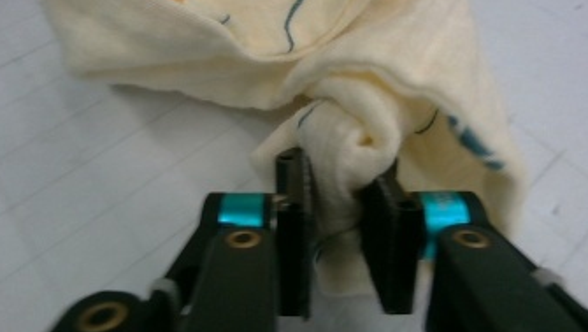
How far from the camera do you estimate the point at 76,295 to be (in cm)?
10.0

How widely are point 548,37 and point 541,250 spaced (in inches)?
3.58

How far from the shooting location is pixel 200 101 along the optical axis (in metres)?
0.133

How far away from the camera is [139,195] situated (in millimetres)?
115

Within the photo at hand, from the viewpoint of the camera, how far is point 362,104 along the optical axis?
7.8cm

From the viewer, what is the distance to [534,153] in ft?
0.407

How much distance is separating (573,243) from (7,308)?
15.6 centimetres

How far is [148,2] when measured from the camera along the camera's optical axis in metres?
0.084

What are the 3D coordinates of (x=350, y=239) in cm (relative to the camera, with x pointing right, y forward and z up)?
(1.3, 8.8, -1.7)

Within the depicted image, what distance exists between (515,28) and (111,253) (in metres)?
0.168

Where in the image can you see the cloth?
(334,67)

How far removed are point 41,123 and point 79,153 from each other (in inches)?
0.78

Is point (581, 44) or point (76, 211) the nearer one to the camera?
point (76, 211)

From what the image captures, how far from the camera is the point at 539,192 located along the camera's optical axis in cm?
11.7

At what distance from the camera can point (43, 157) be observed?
0.121m

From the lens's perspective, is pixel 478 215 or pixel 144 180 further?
pixel 144 180

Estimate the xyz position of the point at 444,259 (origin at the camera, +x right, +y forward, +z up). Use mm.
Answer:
(24, 61, -15)

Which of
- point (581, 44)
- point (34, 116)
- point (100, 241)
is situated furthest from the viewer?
point (581, 44)
